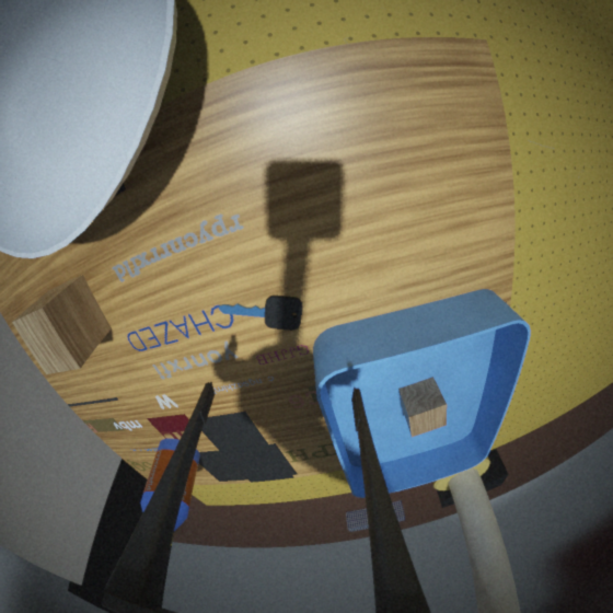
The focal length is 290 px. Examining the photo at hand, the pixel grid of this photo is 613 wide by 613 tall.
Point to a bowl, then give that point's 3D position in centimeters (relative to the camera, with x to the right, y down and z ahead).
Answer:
(78, 114), at (-14.4, -12.1, 11.2)

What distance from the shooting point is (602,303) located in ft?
0.679

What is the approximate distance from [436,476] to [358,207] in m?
0.296

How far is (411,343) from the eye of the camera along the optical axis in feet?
0.546

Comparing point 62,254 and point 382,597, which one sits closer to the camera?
point 382,597

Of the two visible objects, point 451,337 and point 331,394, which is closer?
point 451,337

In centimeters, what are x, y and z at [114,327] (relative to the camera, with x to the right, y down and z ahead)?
(-15.5, 1.7, 19.8)

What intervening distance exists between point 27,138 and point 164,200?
0.430ft

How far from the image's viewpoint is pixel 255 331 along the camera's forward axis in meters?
0.202

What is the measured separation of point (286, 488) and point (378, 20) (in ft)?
1.568

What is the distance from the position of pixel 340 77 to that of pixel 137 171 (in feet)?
0.426

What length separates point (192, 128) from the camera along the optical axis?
133mm

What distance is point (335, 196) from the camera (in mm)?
157

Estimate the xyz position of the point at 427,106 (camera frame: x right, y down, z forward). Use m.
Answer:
(0.070, -0.115, 0.129)

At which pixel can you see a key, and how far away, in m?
(272,312), 0.192 m

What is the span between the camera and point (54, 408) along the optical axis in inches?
15.10

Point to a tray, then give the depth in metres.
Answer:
(455,368), 0.227 metres

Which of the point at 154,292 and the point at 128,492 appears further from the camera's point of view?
the point at 128,492

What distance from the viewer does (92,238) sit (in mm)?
160

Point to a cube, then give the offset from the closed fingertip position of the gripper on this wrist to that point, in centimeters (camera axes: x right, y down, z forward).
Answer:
(423, 406), offset (10.6, 3.7, 6.7)

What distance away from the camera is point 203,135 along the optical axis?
135mm
